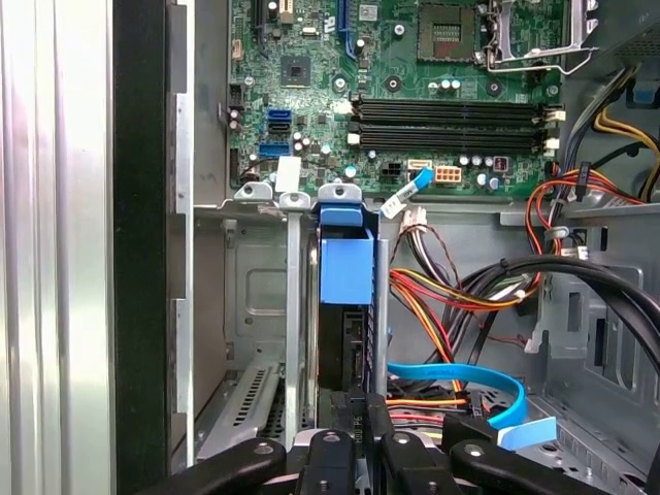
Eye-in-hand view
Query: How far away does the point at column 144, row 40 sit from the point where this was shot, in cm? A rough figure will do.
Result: 14 centimeters
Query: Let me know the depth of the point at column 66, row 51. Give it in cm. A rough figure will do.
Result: 32 centimeters
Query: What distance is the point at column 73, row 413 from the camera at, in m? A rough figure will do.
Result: 0.33 meters
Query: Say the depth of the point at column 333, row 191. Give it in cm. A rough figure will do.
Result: 16 centimeters
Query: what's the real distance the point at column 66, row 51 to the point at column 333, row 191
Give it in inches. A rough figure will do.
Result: 12 inches
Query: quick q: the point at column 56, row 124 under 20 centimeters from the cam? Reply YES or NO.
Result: NO
